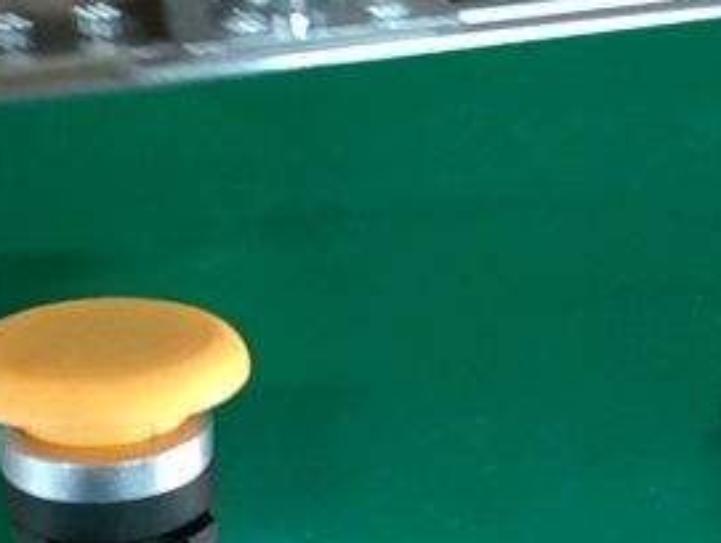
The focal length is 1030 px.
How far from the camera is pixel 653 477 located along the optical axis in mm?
230

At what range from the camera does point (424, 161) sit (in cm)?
18.6

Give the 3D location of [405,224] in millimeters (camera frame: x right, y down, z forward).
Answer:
(8, -8, 191)

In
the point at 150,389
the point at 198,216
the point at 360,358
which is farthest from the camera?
the point at 360,358

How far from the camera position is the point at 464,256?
0.20m

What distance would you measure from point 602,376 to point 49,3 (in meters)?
0.13

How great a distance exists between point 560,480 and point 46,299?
114 millimetres

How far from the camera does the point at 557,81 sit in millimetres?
186

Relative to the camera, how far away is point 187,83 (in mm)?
170

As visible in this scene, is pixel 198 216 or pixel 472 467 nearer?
pixel 198 216

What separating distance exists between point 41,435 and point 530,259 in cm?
10.7

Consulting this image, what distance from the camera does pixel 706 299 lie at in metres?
0.21

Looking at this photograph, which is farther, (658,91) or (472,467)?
(472,467)

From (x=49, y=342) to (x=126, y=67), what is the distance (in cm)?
5.6

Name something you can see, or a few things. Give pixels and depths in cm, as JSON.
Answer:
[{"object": "yellow-capped button", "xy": [102, 371], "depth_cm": 12.5}, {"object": "dark-green conveyor belt", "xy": [525, 350], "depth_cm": 20.9}]

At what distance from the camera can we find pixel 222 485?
0.21 metres

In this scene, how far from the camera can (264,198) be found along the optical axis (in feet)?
0.60

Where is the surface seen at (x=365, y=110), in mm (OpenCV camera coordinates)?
(0, -27, 179)
